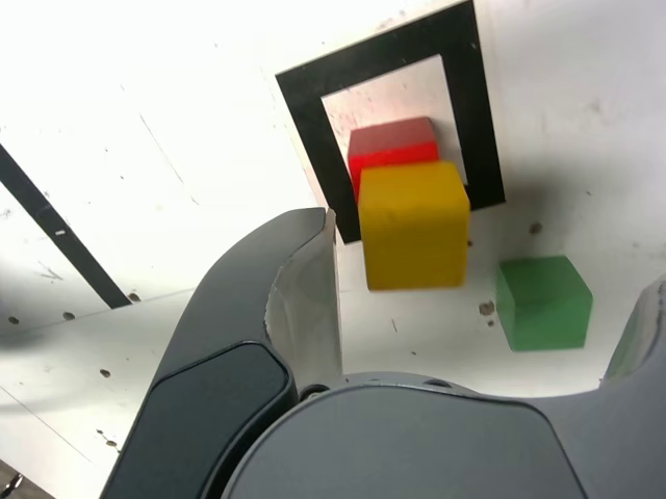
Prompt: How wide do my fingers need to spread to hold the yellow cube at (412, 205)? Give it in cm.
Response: Something like 4.0 centimeters.

